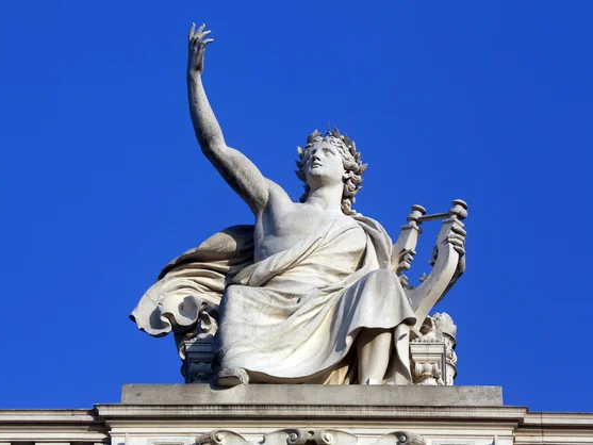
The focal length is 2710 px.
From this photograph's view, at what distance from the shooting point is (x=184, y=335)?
33.9 metres

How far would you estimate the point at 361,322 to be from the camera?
1280 inches

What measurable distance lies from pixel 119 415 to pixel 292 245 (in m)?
3.67

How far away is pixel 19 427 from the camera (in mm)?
31635

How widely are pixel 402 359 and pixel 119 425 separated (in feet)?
11.7

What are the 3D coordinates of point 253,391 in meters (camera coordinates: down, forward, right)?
(1.98, 31.78, -0.50)

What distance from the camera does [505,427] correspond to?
3161 cm

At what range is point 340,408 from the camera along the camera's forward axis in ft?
103

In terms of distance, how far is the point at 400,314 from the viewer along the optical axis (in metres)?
32.7

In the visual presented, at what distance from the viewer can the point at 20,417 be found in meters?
31.6

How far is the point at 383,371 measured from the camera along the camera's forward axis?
3244 centimetres

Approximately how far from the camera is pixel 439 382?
3297cm

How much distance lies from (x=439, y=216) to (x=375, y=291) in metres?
2.40

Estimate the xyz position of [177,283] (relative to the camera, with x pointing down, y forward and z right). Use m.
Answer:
(0.78, 34.34, -1.51)

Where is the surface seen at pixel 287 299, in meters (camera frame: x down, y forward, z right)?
(0.94, 33.12, -0.10)

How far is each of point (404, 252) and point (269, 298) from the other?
235cm

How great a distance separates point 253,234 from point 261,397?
139 inches

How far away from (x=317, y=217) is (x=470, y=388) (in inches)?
143
